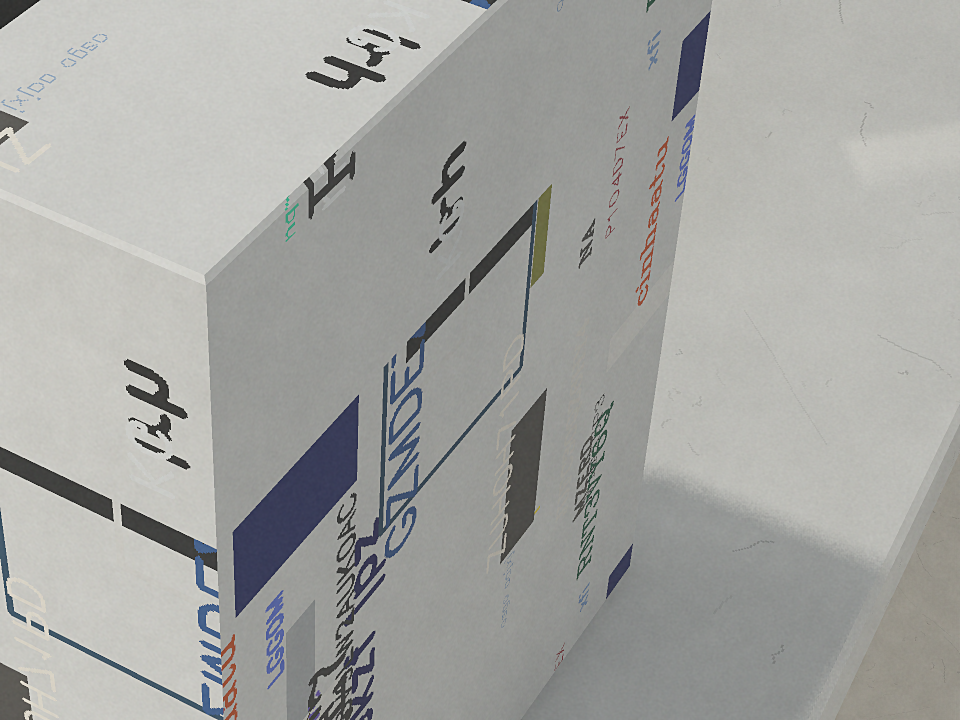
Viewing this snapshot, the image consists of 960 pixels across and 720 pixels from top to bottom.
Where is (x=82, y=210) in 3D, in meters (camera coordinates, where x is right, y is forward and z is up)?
(-0.051, 0.282, 0.019)

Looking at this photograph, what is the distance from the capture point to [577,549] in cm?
47.3

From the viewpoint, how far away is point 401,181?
0.315 metres

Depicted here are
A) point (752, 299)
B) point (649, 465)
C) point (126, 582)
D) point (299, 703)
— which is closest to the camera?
point (126, 582)

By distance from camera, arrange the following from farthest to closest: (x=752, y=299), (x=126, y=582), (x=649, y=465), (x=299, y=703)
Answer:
(x=752, y=299) → (x=649, y=465) → (x=299, y=703) → (x=126, y=582)

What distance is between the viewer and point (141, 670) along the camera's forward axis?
335mm

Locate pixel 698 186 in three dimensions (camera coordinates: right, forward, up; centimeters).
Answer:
(6.3, 63.2, 5.0)

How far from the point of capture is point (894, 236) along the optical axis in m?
0.620

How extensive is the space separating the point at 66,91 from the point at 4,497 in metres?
0.064

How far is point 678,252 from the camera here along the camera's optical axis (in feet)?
1.998

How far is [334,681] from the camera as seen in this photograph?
0.368m

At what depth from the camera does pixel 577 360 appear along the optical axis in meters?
0.422

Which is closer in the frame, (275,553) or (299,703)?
(275,553)

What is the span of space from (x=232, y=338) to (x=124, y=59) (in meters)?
0.048

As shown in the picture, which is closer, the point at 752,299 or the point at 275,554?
the point at 275,554

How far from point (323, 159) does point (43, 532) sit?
3.01 inches

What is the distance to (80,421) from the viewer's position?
30.5 centimetres

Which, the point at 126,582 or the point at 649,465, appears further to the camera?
the point at 649,465

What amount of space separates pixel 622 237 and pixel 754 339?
6.78 inches

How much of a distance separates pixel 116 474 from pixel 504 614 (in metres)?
0.150

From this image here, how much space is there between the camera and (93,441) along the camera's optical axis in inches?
12.04

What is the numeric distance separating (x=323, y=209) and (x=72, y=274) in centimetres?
3.5

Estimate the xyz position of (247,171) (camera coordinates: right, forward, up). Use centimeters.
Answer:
(-3.1, 29.0, 2.5)
